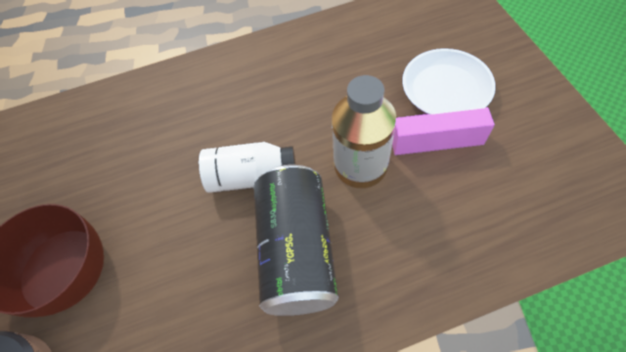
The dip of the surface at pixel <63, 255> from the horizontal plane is 0°.
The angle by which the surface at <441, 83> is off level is 0°.
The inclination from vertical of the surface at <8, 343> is 89°.
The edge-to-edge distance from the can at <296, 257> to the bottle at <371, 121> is 0.024 m.
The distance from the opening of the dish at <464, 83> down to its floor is 0.012 m.
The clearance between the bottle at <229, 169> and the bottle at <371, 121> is 0.040 m.
